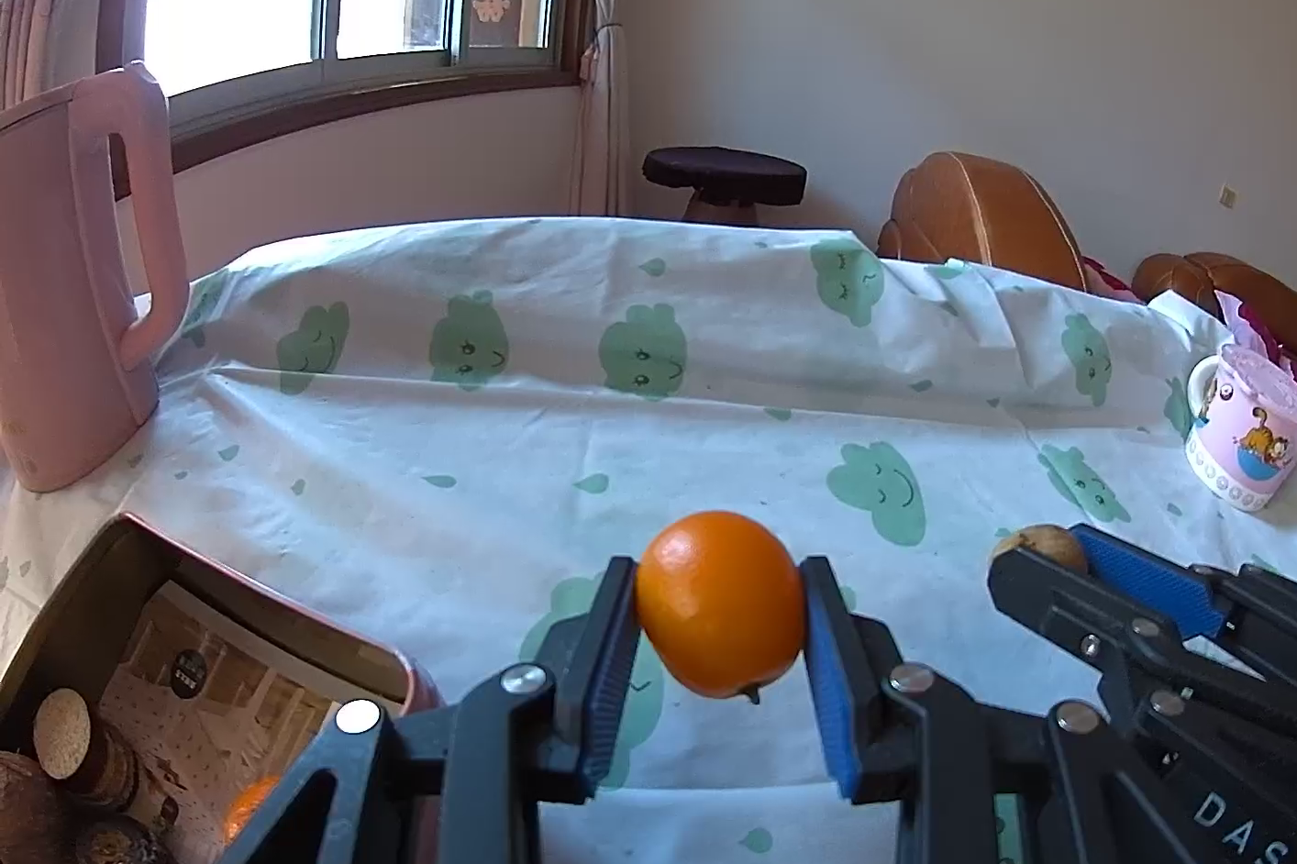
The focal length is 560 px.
For my lab report, what is the width of the orange at x=721, y=596?
Approx. 3.6 cm
Find the depth of the small brownish-yellow fruit at x=1047, y=538.
Approx. 13.0 cm
